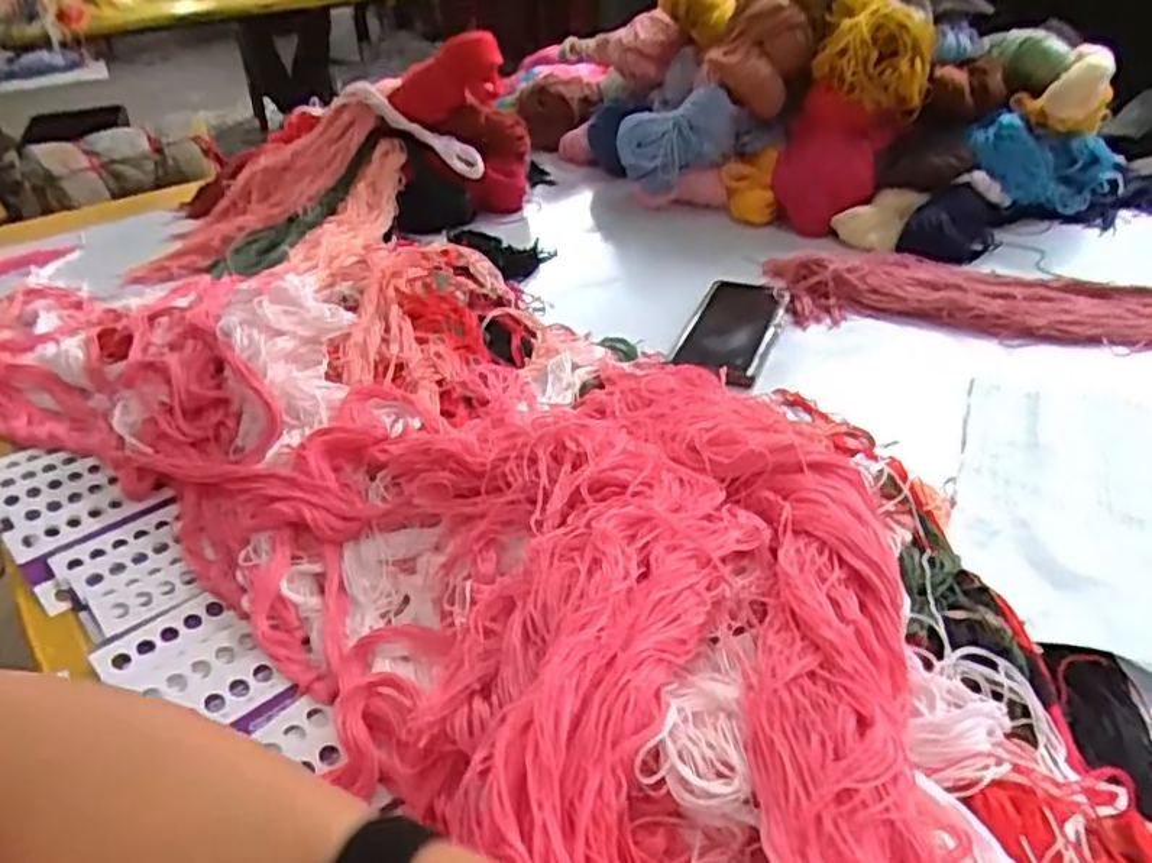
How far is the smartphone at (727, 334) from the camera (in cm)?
74.2
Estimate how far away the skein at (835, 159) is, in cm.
90.5
